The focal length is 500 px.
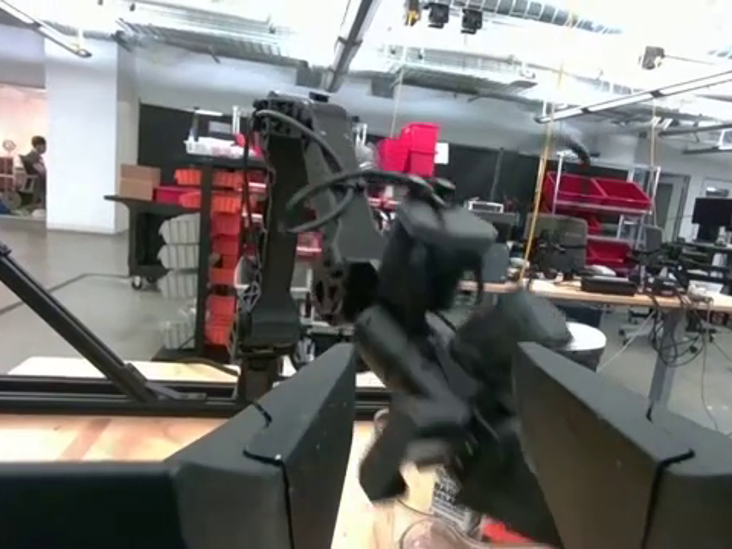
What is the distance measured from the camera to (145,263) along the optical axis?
3.78 metres

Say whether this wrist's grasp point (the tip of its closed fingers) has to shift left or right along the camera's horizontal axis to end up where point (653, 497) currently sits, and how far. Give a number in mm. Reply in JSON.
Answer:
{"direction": "right", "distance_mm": 20}

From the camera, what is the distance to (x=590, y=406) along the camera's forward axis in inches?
2.83

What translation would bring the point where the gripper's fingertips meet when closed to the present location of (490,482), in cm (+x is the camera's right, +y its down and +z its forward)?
(5.2, 9.4, 15.3)

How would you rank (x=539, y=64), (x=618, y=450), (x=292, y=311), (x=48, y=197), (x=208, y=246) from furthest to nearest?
(x=48, y=197)
(x=539, y=64)
(x=208, y=246)
(x=292, y=311)
(x=618, y=450)

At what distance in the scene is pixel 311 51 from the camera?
491.1 centimetres

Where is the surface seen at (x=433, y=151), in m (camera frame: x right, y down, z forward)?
(0.306, -0.549, 2.195)

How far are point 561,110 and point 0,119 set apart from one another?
229.11 inches

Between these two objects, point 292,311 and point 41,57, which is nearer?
point 292,311

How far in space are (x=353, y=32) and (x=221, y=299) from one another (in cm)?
281.9

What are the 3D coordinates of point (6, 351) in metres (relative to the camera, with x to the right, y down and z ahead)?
(-1.915, 0.412, 2.679)

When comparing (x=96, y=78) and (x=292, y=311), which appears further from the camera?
(x=96, y=78)

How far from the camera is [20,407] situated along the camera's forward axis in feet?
2.01

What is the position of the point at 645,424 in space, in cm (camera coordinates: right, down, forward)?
(3.8, 2.1, 6.5)

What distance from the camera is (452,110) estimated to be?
5167 millimetres

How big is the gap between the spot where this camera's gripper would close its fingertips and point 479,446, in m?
0.18

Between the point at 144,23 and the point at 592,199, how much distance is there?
4.65 metres

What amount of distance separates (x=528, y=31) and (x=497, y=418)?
5.11m

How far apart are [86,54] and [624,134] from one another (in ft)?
18.62

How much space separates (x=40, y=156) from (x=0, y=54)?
1027mm

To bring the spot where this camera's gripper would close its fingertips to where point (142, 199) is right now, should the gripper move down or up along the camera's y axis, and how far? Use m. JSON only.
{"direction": "up", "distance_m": 0.579}

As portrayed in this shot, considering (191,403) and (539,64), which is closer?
(191,403)

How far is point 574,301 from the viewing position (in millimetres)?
2306

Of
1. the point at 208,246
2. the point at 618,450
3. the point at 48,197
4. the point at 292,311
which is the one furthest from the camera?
the point at 48,197

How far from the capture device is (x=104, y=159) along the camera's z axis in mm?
5157

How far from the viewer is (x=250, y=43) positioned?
490.7cm

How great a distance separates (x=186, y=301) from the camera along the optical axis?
2.74 m
